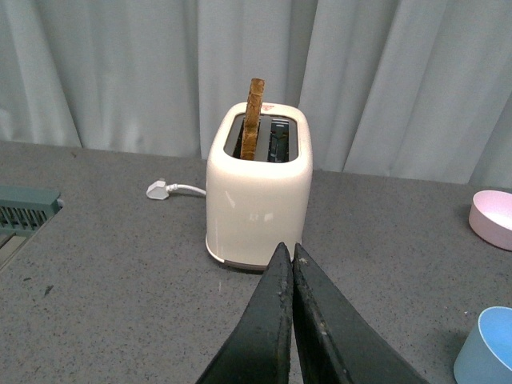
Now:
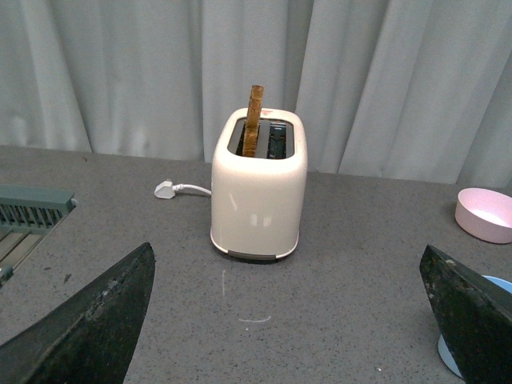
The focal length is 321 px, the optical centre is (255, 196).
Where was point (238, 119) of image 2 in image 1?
[237, 115]
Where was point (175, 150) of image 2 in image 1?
[170, 146]
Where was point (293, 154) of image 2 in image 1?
[296, 156]
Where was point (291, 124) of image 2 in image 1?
[294, 121]
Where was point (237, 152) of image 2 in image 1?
[234, 153]
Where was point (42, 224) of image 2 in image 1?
[27, 225]
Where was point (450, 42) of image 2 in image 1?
[470, 31]
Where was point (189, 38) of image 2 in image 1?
[184, 25]
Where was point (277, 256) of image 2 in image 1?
hidden
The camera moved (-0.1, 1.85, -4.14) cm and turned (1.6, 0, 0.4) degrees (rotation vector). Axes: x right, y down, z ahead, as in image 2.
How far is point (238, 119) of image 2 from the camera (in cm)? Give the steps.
Same point in image 1: (237, 115)
Lens distortion: small
Corrected for the turn = (237, 115) rotated by (-1.6, 0, -0.4) degrees = (237, 125)
Parallax in y = 125 - 119 = 6 px, too small to triangulate
Depth by eye ≈ 51.0 cm
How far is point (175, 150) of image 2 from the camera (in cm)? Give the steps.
Same point in image 1: (170, 146)
Lens distortion: small
Corrected for the turn = (170, 146) rotated by (-1.6, 0, -0.4) degrees = (170, 156)
Parallax in y = 156 - 150 = 6 px, too small to triangulate
Depth by eye ≈ 74.2 cm
